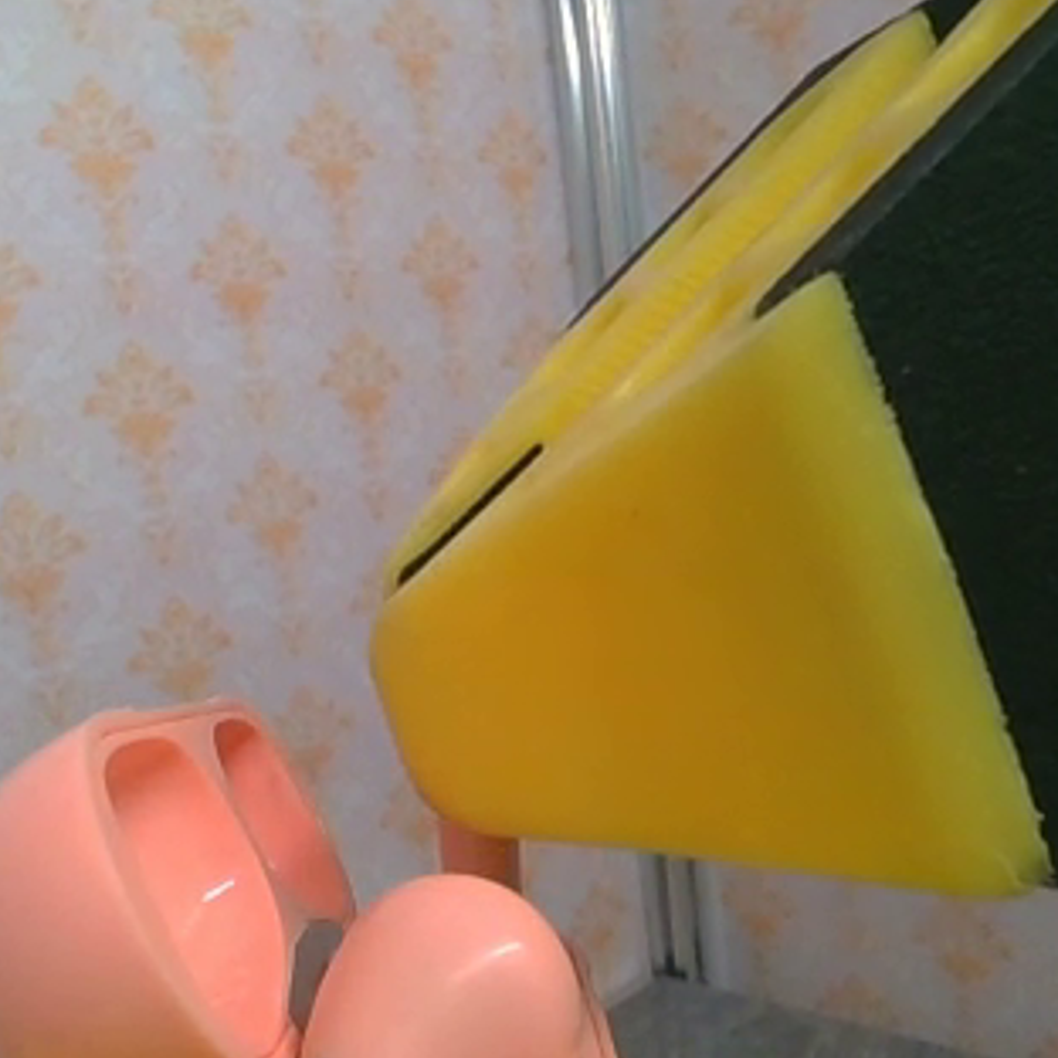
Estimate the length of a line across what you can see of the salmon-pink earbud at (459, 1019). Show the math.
Actual size ≈ 1.6 cm
Opposite edges: (310, 1019), (581, 1019)
Size in pixels = 581 - 310 = 271 px
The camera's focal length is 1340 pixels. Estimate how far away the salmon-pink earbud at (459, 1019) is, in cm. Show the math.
Distance from the camera = focal length × actual size / size in pixels = 1340 × 1.6 / 271 = 7.9 cm
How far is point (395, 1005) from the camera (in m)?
0.07
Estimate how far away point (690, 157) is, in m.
0.81
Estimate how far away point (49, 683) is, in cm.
61.3
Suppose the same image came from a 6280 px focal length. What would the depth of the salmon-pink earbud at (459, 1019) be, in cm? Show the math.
Distance from the camera = focal length × actual size / size in pixels = 6280 × 1.6 / 271 = 37.1 cm
